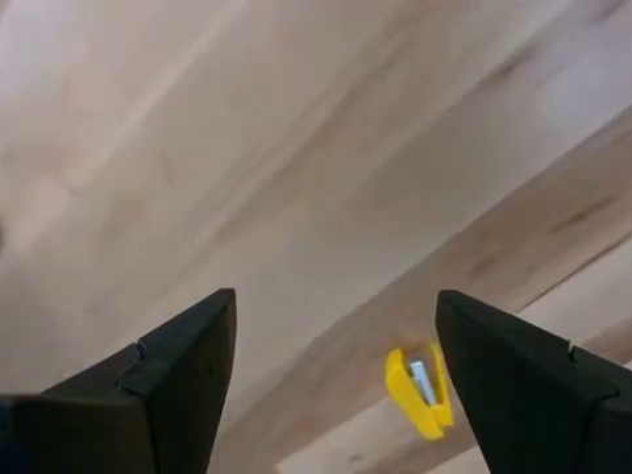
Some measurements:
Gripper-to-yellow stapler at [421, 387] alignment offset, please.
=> right by 1.8 inches and down by 2.8 inches
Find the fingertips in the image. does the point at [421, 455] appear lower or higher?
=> lower
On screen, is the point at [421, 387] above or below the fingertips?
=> below
